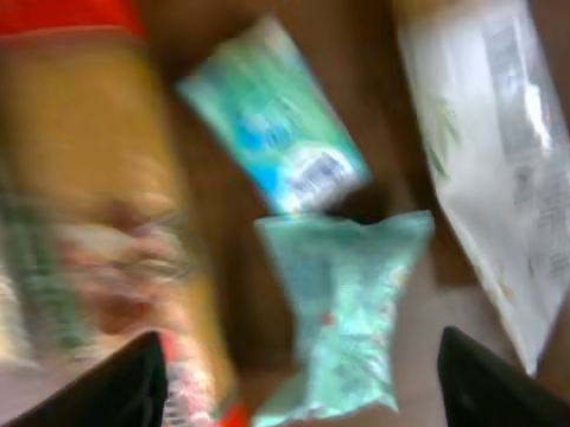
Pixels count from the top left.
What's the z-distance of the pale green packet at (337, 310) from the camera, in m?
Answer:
~0.181 m
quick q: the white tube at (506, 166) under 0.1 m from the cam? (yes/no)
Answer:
no
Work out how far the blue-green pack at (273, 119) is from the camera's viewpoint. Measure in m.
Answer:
~0.168 m
